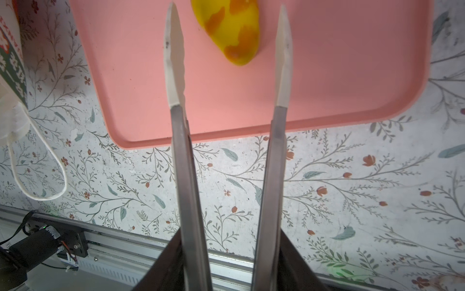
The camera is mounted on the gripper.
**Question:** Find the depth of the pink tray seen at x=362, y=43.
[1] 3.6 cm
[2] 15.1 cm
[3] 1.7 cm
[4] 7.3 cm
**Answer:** [2] 15.1 cm

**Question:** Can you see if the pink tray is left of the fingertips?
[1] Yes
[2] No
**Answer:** [2] No

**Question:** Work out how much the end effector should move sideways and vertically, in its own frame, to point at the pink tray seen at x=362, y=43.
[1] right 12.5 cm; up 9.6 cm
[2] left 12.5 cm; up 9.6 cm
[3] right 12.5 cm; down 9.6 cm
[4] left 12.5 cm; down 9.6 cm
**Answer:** [1] right 12.5 cm; up 9.6 cm

